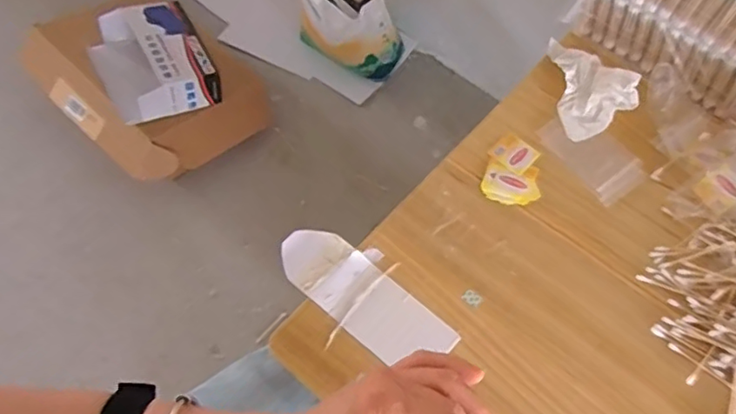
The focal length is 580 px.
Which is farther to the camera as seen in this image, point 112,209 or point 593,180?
point 112,209

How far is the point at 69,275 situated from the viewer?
55.13 inches

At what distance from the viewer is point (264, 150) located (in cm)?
145.2

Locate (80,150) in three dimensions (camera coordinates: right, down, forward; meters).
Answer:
(-0.760, -0.146, 1.618)

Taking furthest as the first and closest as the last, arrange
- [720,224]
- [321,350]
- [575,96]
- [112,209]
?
1. [112,209]
2. [575,96]
3. [720,224]
4. [321,350]

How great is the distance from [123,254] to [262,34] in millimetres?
1132

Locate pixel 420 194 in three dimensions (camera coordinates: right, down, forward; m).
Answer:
(0.057, -0.013, 0.614)

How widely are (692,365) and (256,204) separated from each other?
99.2cm

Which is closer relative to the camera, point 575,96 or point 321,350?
point 321,350

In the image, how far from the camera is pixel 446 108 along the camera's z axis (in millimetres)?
1511

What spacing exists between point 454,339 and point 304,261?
163 mm

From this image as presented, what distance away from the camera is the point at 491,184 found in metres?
0.62

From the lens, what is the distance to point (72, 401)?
31.8cm

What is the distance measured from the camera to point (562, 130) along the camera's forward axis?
65.6 cm

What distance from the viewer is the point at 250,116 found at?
4.922ft

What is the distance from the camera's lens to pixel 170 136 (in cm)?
139.3

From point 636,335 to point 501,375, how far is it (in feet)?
0.47

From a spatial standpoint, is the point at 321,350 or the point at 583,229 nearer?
the point at 321,350

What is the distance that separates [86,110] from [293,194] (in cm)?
63.2

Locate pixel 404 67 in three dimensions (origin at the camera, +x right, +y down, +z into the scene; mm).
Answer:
(107, -395, 1659)

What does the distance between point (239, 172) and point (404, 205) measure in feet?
2.82

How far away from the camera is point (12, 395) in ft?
1.04

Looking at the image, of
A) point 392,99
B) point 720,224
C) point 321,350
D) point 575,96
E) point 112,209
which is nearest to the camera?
point 321,350
